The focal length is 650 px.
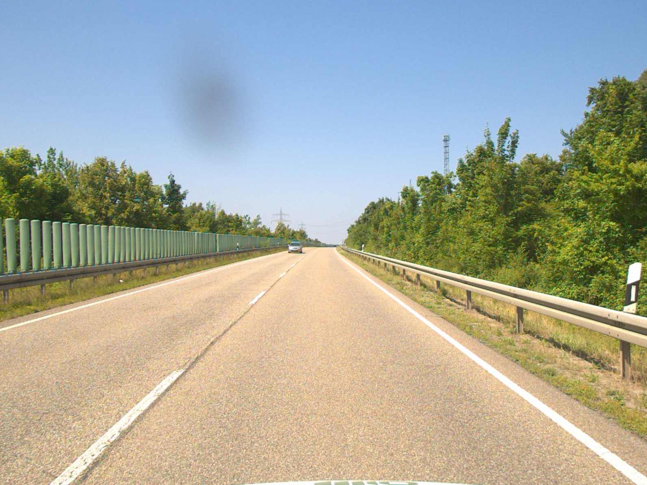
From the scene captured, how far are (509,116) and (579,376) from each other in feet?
67.2

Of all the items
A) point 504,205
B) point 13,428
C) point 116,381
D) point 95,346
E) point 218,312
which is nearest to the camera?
point 13,428

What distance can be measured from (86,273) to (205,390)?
13.8 m

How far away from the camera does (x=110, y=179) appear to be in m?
46.2

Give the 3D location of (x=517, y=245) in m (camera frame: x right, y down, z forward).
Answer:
(8.06, 0.11, 27.07)

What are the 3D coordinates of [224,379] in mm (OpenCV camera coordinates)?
(-1098, 1445, 7257)

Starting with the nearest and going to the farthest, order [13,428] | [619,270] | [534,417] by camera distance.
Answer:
[13,428] < [534,417] < [619,270]

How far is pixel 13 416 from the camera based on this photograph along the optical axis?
572cm

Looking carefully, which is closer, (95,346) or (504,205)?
(95,346)

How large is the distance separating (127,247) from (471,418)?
2069cm

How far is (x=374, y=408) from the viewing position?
6.10 meters

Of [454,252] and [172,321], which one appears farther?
[454,252]

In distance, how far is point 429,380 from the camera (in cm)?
735

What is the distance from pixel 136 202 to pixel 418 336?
39555mm

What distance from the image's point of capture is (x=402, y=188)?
67195 mm

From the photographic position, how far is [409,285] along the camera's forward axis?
2394cm

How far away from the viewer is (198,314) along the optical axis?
45.1ft

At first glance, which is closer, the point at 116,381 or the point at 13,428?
the point at 13,428

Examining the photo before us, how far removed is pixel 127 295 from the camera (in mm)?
18214

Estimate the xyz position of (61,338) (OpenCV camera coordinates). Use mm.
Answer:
(-4060, 1421, 10194)

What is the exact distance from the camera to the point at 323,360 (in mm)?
8471

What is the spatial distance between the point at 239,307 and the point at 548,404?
9.80 m

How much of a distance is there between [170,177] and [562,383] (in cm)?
5122
